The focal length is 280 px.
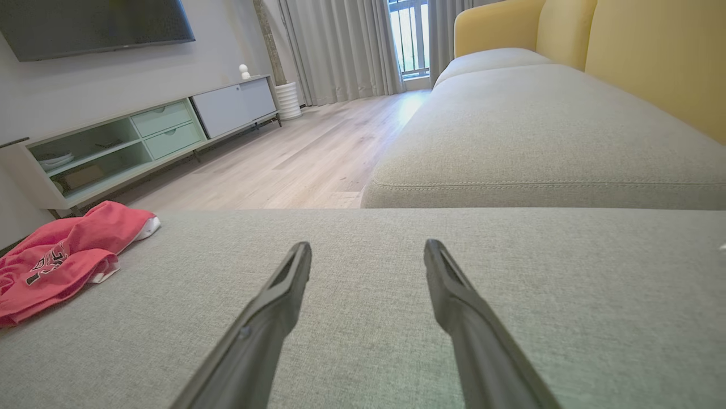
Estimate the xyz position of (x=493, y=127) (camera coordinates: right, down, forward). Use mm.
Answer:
(237, -181, 505)

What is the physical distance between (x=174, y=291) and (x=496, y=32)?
2.63 meters

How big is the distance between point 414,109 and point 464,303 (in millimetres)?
2578

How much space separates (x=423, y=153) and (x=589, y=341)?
396 mm

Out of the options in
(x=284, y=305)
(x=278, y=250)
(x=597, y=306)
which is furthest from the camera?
(x=278, y=250)

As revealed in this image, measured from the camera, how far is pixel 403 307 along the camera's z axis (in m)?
0.18

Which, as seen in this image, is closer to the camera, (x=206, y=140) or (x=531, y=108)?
(x=531, y=108)

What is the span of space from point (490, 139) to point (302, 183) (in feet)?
3.65

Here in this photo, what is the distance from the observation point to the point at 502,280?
184 mm

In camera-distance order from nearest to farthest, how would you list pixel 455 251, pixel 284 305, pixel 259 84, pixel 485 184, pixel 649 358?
pixel 284 305 < pixel 649 358 < pixel 455 251 < pixel 485 184 < pixel 259 84

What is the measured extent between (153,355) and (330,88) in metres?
3.81

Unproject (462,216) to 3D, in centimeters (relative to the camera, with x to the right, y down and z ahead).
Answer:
(10.0, -1.1, 28.2)

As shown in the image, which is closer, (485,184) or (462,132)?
(485,184)

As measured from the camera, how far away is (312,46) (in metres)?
3.31

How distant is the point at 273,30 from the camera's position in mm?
2993

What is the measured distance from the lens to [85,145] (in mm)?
1588

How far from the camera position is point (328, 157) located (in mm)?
1729

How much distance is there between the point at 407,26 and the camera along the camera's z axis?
3055 mm

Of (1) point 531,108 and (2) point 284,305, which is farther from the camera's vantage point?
(1) point 531,108

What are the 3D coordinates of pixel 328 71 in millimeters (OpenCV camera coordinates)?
(-425, -1907, 3405)

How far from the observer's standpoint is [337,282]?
21.1 cm

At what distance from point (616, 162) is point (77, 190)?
2303mm

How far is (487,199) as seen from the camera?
15.89 inches
